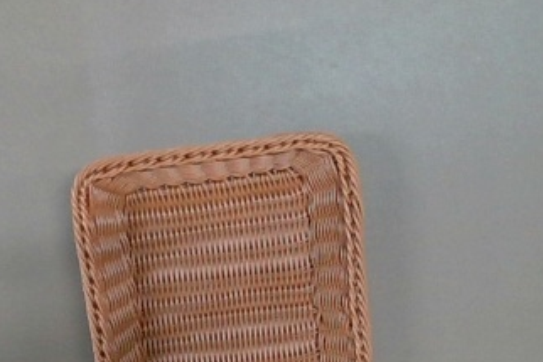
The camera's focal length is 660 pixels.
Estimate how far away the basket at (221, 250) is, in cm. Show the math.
True size ≈ 24.1 cm
Edges: (94, 346), (366, 312)
Apparent size = √((366 - 94)² + (346 - 312)²) = 274 px
Distance = focal length × true size / apparent size = 660 × 24.1 / 274 = 58.1 cm
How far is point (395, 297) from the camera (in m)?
0.618
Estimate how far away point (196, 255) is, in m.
0.615
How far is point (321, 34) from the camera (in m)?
0.577
